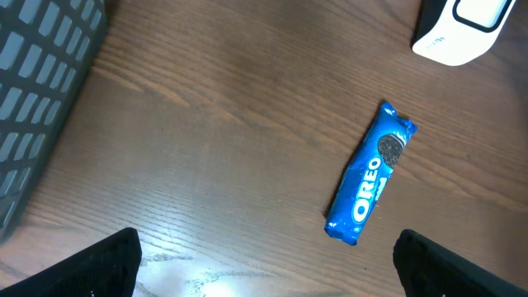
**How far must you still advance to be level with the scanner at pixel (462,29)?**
30.6cm

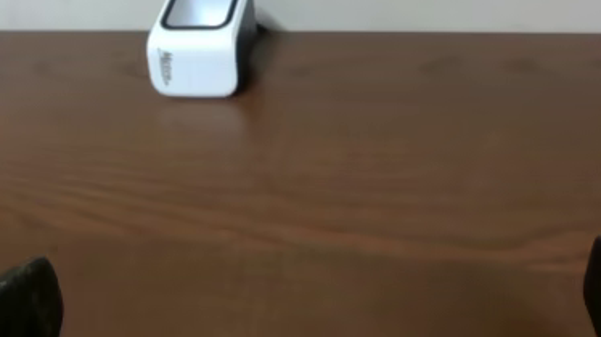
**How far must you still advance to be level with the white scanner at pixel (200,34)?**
39.6cm

